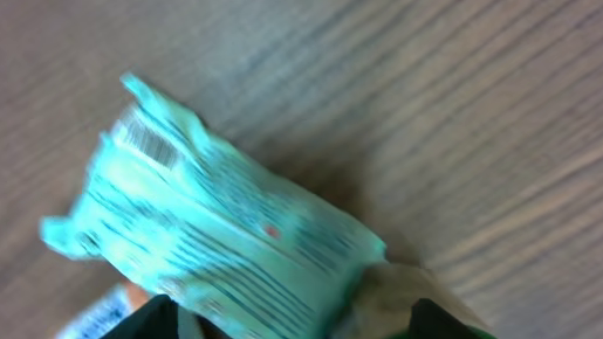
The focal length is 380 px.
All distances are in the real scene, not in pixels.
**Question:** I'd like to know the distance between point [169, 324] and point [239, 251]. Use a full sentence.
**Answer:** The segment joining point [169, 324] and point [239, 251] has a length of 0.071 m.

**Question:** In this picture, how far from the camera is point [239, 251]? Use a full sentence.
**Answer:** The camera is separated from point [239, 251] by 0.150 m.

**Question:** Which one is deeper in the image, point [168, 61] or point [169, 324]? Use a full sentence.
**Answer:** Between point [169, 324] and point [168, 61], the one lying at greater depth is point [168, 61].

**Question:** Checking: how far is point [439, 246] from my camera right now? Use a full sentence.
**Answer:** The camera depth at point [439, 246] is 0.179 m.

**Question:** How far back from the lens is point [543, 48]? Use a full sentence.
**Answer:** Point [543, 48] lies at roughly 0.174 m from the camera.

**Question:** What distance is point [108, 205] from the camera at? Use a full sentence.
**Answer:** The camera sees point [108, 205] at a depth of 0.154 m.

**Question:** does point [309, 75] sit further than 0.069 m away from the lens
**Answer:** Yep.

